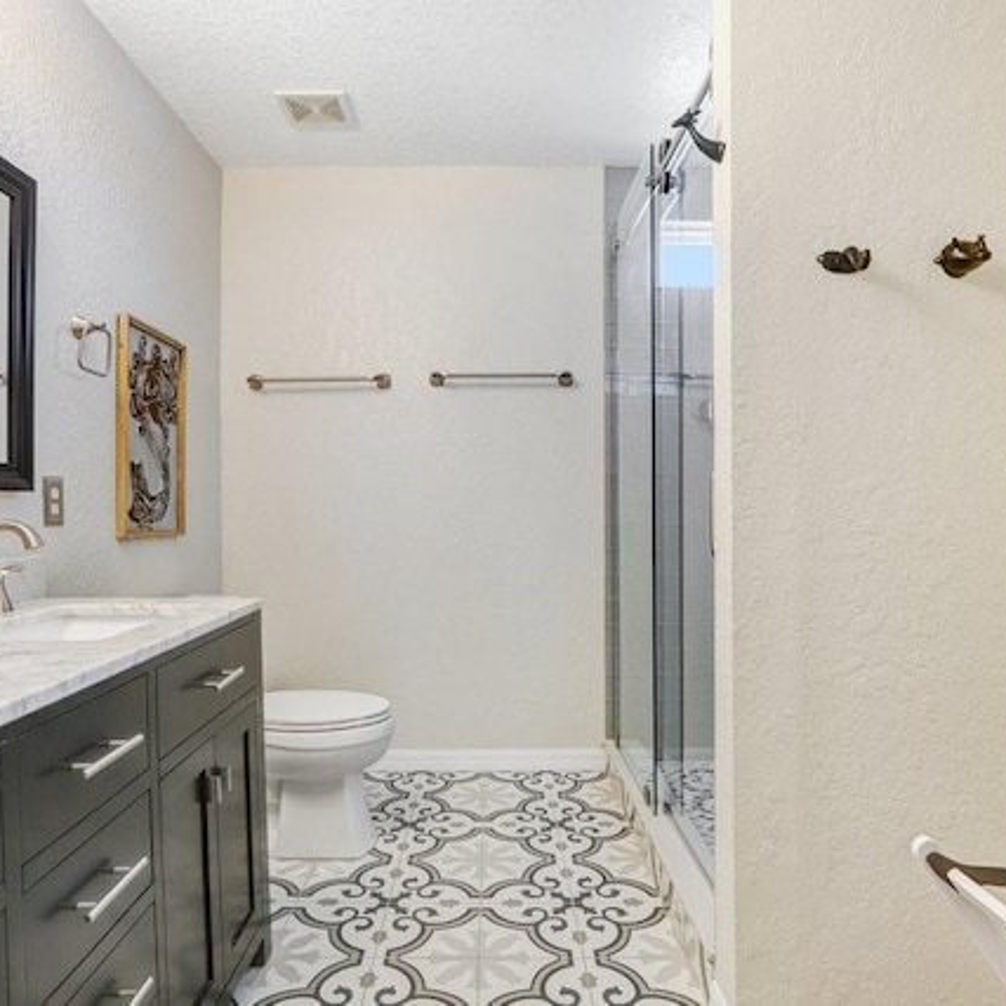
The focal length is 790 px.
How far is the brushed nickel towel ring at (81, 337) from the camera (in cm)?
204.6
